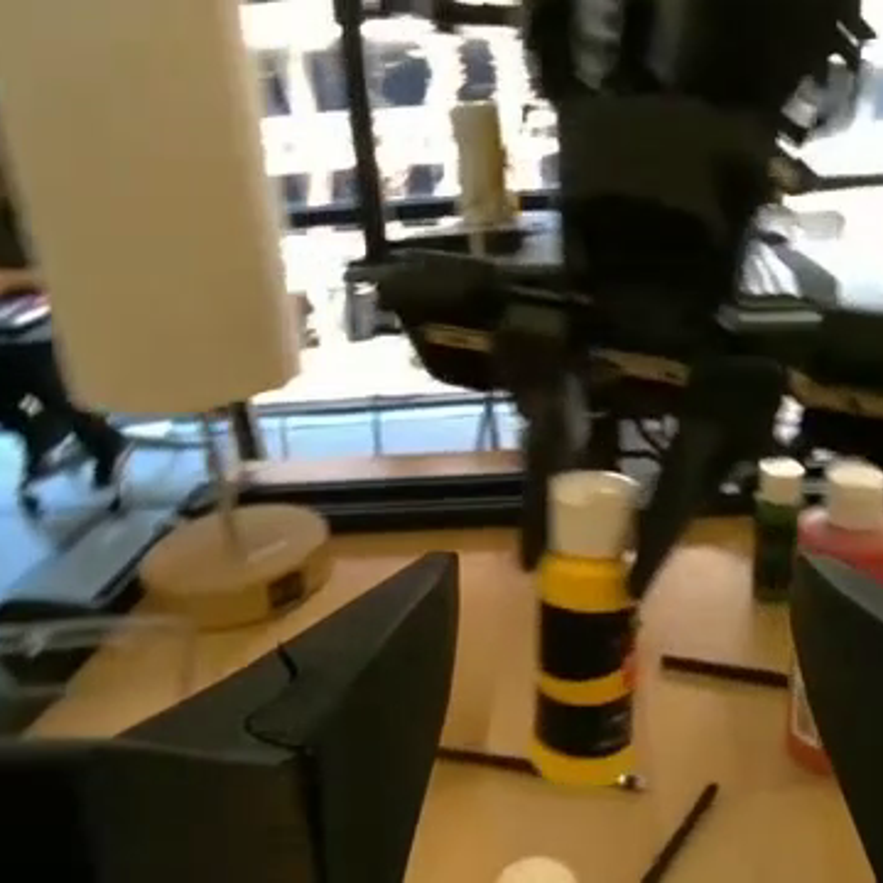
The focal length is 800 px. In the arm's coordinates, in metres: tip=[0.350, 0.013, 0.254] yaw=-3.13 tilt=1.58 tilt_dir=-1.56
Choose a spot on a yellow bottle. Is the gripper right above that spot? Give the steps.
Yellow bottle: pixel (587, 624)
Spot straight below the gripper: below the image
Error right in the image ≈ -0.003 m
Error up in the image ≈ 0.117 m
Image right, in the arm's axes = (cos(yaw), sin(yaw)) = (cos(-3.13), sin(-3.13)) = (-1.000, -0.012)
Image up, in the arm's axes = (-sin(yaw), cos(yaw)) = (0.012, -1.000)
Move = error right · image right + error up · image up = -0.003 · (-1.000, -0.012) + 0.117 · (0.012, -1.000) = (0.004, -0.117) m
Target = tip + move = (0.350, 0.013) + (0.004, -0.117) = (0.354, -0.104) m
Distance to move = √(0.004² + (-0.117)²) = 0.117 m
Lined up (within 0.02 m)? 0.117 ≥ 0.02, so no
